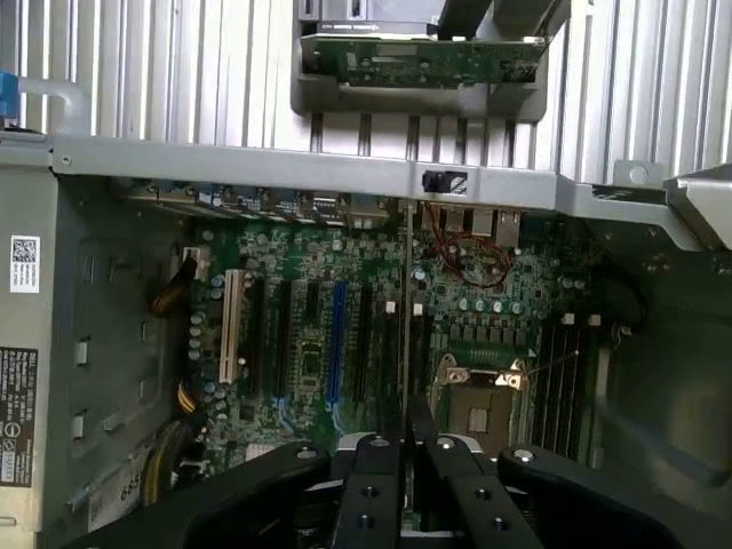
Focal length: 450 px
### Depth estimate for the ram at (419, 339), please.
34.7cm.

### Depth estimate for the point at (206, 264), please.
33.5cm.

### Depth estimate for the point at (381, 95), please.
35.3cm.

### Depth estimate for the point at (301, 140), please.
36.6cm.

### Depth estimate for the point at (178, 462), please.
34.7cm.

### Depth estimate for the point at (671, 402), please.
27.7cm.

